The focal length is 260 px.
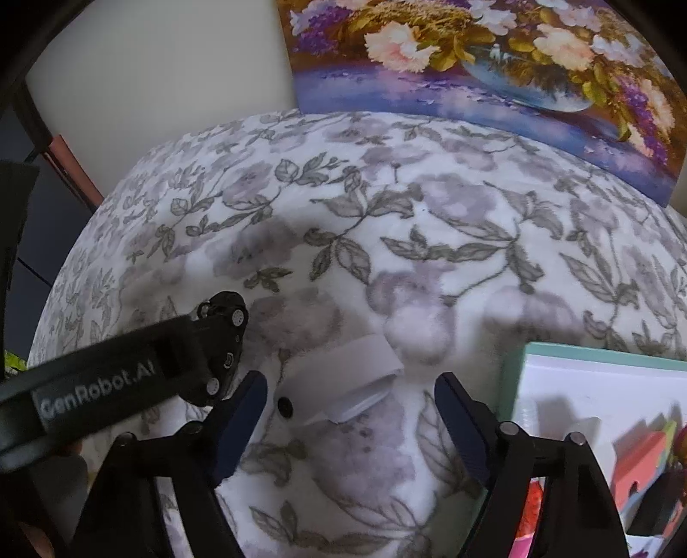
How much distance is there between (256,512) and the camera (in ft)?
0.364

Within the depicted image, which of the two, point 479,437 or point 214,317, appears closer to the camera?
point 479,437

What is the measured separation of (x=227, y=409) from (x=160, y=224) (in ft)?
0.943

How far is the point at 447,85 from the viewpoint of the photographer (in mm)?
215

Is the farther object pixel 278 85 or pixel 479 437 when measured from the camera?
pixel 278 85

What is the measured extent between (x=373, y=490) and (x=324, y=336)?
93 mm

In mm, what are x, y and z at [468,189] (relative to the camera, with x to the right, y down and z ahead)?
(92, -87, 176)

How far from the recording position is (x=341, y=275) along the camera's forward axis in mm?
172

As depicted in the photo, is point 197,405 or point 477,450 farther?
point 197,405

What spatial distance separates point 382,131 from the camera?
0.250m

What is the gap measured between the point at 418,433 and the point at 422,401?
0.057 ft

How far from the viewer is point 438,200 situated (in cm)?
18.0

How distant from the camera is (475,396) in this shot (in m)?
0.124

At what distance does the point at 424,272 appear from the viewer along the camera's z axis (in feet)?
0.533

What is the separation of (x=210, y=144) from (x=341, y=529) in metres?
0.496

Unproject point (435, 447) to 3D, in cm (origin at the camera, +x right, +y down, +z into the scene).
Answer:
(4.5, 7.5, 11.6)

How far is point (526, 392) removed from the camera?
0.378 feet

